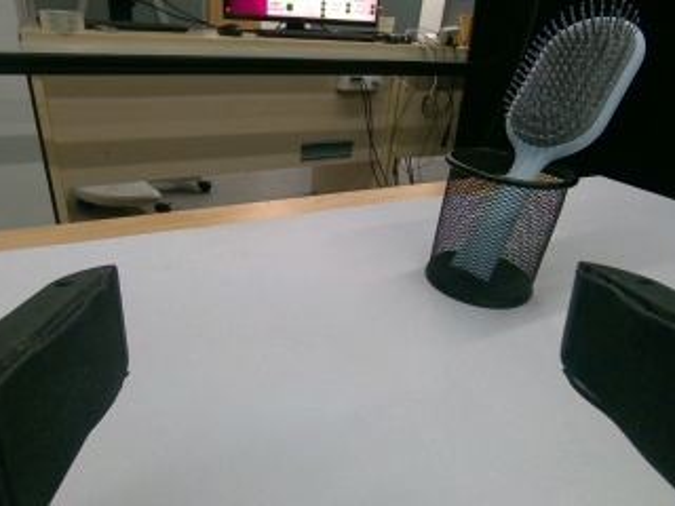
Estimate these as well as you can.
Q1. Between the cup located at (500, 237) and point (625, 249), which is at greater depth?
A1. Point (625, 249) is deeper.

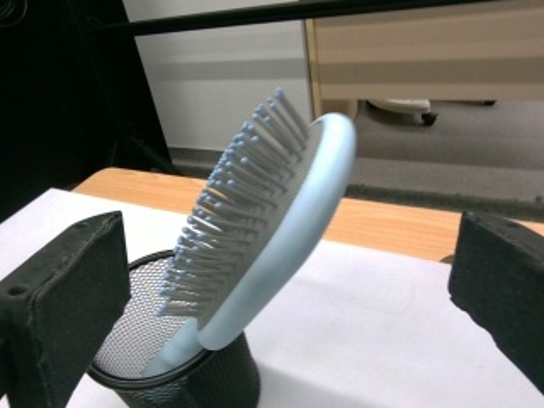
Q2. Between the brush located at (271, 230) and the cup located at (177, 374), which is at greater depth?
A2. The cup is deeper.

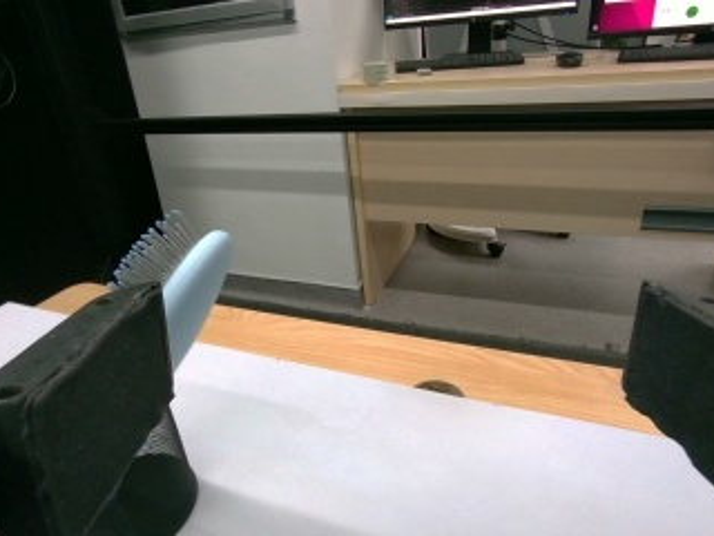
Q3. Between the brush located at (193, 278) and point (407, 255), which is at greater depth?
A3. Point (407, 255) is deeper.

